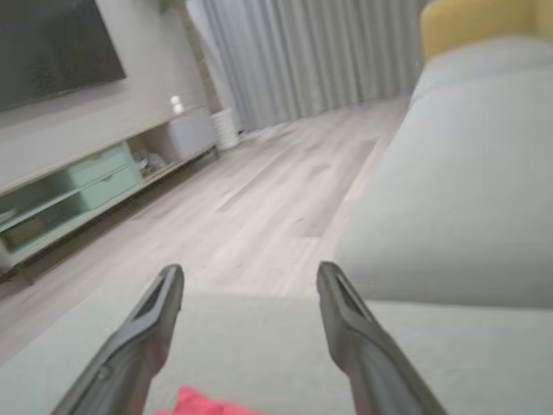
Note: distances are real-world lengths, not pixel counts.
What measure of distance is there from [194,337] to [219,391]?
0.092m

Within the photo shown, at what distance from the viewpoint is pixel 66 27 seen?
2158mm

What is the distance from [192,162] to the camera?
10.708ft

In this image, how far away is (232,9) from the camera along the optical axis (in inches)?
139.31

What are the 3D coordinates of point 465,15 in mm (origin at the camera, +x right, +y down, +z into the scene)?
(1132, -1146, 2200)

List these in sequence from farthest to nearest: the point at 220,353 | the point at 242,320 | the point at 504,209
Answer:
the point at 504,209, the point at 242,320, the point at 220,353

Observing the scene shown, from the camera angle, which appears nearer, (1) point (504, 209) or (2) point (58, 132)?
(1) point (504, 209)

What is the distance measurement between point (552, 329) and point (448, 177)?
0.343 metres

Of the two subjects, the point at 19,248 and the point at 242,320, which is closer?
the point at 242,320

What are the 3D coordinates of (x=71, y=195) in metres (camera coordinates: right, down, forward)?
(-1.206, -0.079, 1.862)

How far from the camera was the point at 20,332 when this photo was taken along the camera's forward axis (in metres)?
1.178

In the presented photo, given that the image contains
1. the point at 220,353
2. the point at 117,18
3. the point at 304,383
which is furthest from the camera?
the point at 117,18

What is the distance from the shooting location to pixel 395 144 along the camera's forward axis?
85.5 centimetres

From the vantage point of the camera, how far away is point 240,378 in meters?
0.266

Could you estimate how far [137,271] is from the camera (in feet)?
4.620

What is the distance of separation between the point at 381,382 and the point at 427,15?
2.782 meters

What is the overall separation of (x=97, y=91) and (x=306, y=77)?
2008mm

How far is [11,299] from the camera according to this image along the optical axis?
1.507 meters

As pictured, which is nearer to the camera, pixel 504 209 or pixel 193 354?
pixel 193 354

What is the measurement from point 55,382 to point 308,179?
163.5 centimetres

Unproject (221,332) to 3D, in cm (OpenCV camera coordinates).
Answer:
(-5.9, 13.3, 33.7)

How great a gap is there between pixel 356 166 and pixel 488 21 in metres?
1.233

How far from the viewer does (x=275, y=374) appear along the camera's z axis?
0.264 m
